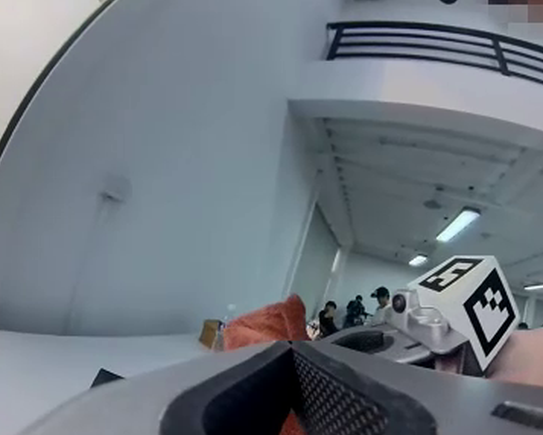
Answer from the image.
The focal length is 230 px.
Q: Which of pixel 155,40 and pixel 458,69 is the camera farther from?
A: It's pixel 458,69.
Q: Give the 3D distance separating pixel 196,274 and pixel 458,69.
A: Looks like 2.114 m.
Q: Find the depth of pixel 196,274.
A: It's roughly 1.121 m from the lens.
